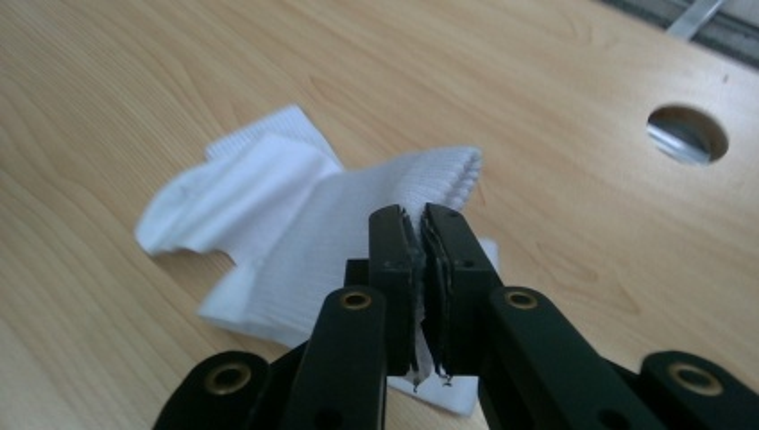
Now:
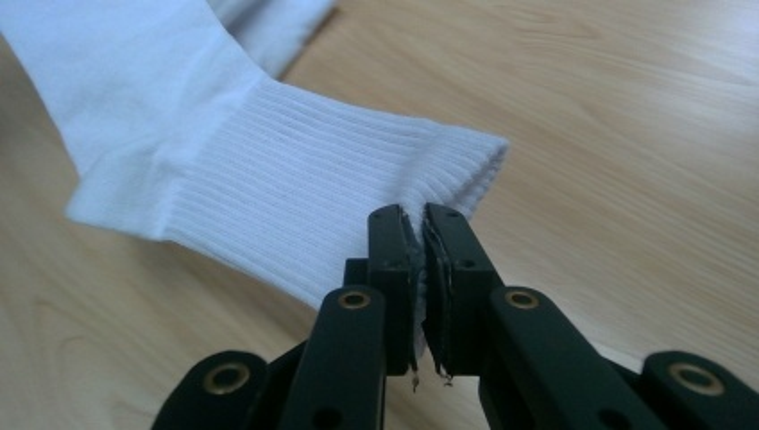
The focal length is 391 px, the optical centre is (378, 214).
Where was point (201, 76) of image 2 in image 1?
hidden
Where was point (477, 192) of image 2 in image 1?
moved
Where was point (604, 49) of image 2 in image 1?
[640, 329]
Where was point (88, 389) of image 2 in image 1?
out of view
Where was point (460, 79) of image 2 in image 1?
hidden
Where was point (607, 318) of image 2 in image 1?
out of view
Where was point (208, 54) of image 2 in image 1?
hidden
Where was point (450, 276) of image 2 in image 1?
on the gripper
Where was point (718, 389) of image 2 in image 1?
on the gripper
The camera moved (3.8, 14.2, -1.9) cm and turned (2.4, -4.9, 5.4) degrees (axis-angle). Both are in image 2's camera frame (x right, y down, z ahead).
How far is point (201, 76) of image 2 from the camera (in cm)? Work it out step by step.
In image 1: hidden, so can't triangulate
Depth by eye ~ 16.8 cm
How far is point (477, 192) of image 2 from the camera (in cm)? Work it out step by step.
In image 1: it moved, so can't triangulate
Depth by eye ~ 11.3 cm
